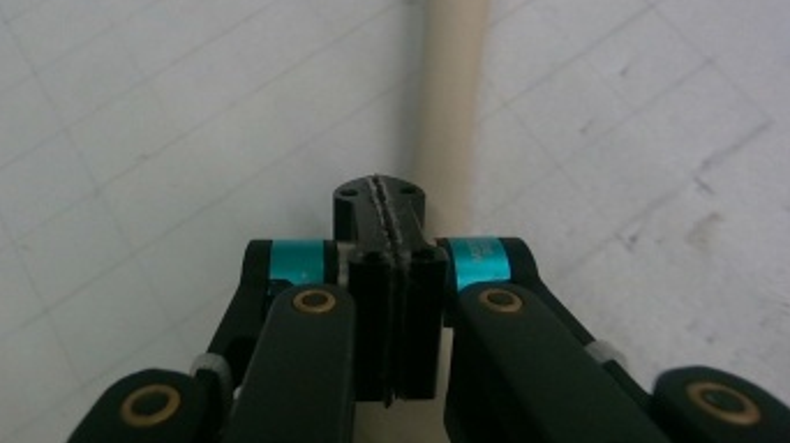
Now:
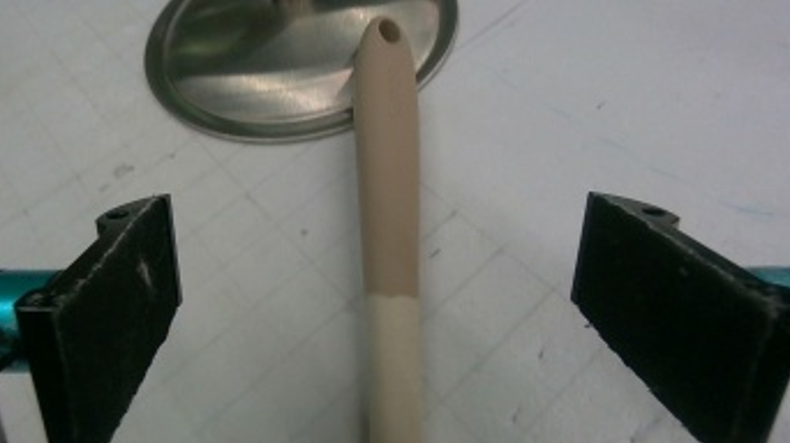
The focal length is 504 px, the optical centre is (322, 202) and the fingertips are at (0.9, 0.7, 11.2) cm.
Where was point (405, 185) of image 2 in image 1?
out of view
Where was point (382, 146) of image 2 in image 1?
out of view
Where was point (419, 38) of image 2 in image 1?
out of view
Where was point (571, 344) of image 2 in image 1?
[661, 65]
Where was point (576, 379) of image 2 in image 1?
[659, 99]
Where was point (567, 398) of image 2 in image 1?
[645, 115]
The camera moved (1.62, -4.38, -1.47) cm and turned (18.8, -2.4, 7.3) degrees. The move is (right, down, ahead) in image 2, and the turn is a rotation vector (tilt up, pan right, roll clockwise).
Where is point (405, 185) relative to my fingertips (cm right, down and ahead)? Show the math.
Match in image 1: out of view, so can't triangulate
Estimated depth ≈ 16.5 cm
Right of the camera = (x - centre x) * depth / focal length = (405 - 322) * 16.5 / 504 = 2.7 cm
Down from the camera = (y - centre y) * depth / focal length = (185 - 202) * 16.5 / 504 = -0.6 cm
From the fingertips = (right, down, depth) - fingertips = (2.7, -0.6, 16.5) - (0.9, 0.7, 11.2) = (1.8, -1.3, 5.3) cm
Between the fingers? no
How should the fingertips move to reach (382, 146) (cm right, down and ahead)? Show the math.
Match in image 1: out of view, so can't triangulate
Estimated depth ≈ 17.0 cm
Right of the camera = (x - centre x) * depth / focal length = (382 - 322) * 17.0 / 504 = 2.0 cm
Down from the camera = (y - centre y) * depth / focal length = (146 - 202) * 17.0 / 504 = -1.9 cm
From the fingertips = (right, down, depth) - fingertips = (2.0, -1.9, 17.0) - (0.9, 0.7, 11.2) = (1.1, -2.6, 5.8) cm
Between the fingers? no
